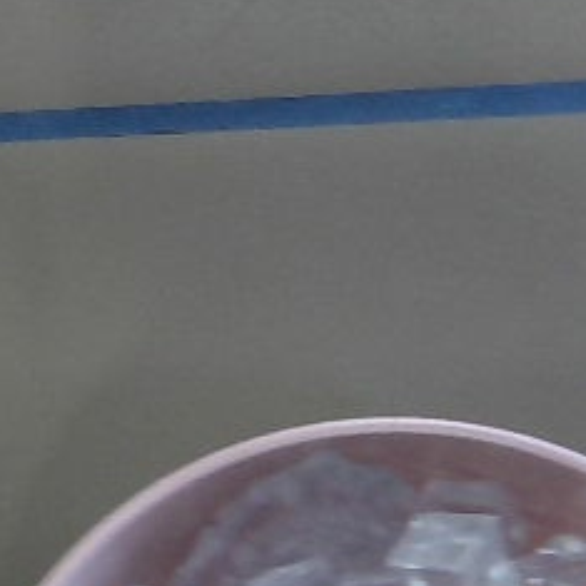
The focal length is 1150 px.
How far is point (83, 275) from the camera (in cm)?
37.0
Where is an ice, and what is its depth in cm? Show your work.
Location: (447, 557)
Edges: (405, 576), (505, 571)
Size in pixels = sqrt((505 - 405)^2 + (576 - 571)^2) = 100 px
Actual size: about 2.4 cm
Distance = focal length * actual size / size in pixels = 1150 * 2.4 / 100 = 27.6 cm
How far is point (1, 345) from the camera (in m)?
0.372
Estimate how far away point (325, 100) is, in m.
0.364
